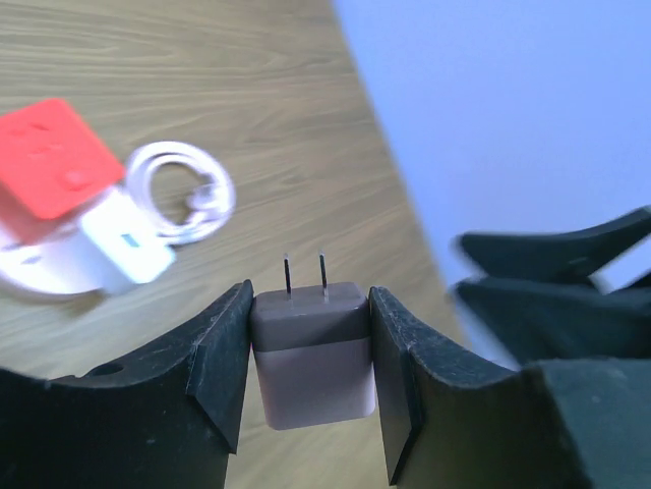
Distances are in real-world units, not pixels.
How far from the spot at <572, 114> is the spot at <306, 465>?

About 22.2 inches.

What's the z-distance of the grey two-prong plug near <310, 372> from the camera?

About 5.3 inches from the camera.

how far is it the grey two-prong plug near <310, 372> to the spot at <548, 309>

I get 4.5 inches.

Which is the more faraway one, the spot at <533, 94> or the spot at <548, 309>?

The more distant is the spot at <533, 94>.

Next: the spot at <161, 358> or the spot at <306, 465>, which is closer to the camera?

That's the spot at <161, 358>.

